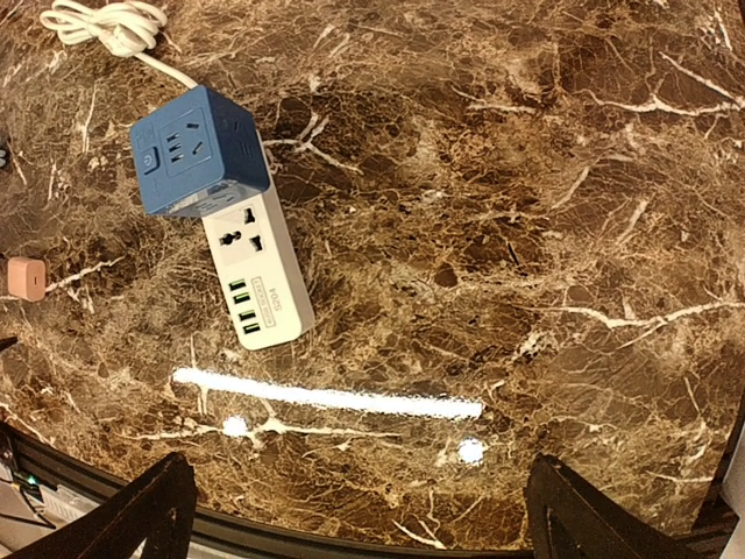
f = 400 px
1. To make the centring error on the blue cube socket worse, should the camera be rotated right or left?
right
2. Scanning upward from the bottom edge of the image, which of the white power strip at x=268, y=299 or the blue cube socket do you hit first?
the white power strip
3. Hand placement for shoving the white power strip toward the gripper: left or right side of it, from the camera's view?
left
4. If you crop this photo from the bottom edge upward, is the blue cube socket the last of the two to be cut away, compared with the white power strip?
yes
